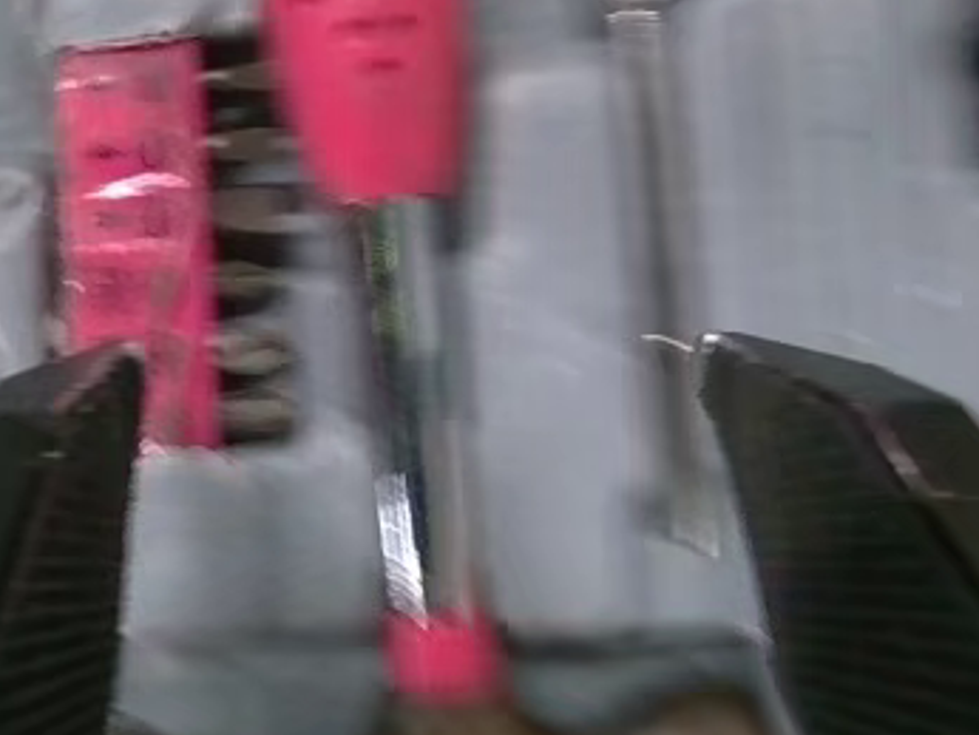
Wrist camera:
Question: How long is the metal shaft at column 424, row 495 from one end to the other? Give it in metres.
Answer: ~0.046 metres

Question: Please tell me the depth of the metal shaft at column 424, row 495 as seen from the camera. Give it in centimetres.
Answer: ~12.6 centimetres

